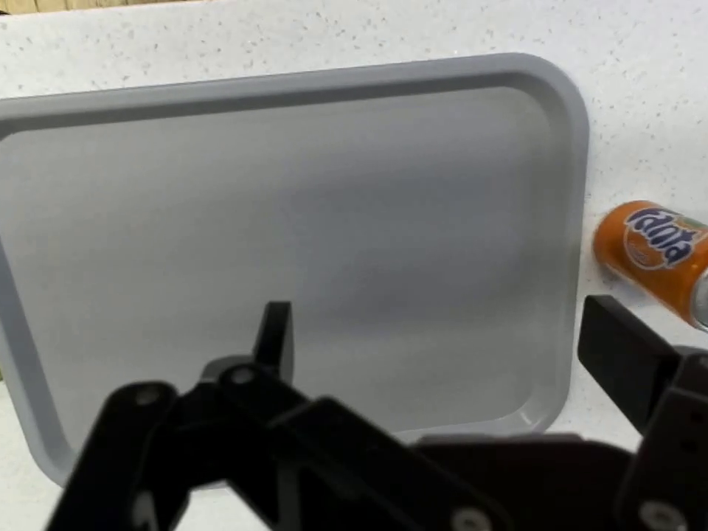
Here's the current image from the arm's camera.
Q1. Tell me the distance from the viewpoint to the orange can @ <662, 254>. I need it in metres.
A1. 0.333 m.

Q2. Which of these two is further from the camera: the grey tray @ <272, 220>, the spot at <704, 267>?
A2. The grey tray @ <272, 220>.

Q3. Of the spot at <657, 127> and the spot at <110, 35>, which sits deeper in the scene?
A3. The spot at <657, 127>.

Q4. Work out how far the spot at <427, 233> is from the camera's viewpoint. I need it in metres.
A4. 0.385 m.

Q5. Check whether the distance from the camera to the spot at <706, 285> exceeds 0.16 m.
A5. Yes.

